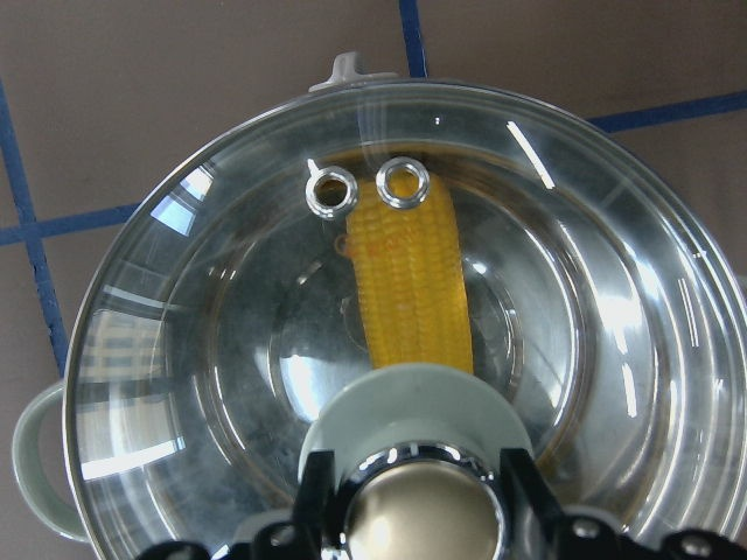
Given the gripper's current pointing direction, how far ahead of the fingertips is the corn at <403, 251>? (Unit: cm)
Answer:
7.2 cm
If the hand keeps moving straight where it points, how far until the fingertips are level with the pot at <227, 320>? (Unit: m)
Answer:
0.083 m
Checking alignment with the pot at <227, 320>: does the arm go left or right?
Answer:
left
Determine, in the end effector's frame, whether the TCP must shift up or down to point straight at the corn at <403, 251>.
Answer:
up
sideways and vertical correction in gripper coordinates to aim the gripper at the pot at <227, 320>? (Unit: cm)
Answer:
left by 7.8 cm; up by 3.3 cm
